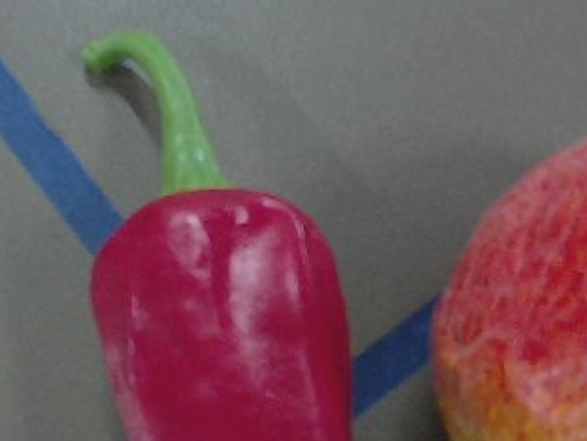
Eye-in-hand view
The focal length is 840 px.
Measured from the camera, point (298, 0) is 7.4in away.
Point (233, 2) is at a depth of 7.4in.
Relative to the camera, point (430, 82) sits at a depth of 7.4in.
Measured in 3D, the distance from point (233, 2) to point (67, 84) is 1.6in.
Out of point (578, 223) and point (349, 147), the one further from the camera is point (349, 147).
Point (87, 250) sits 6.8in from the camera.
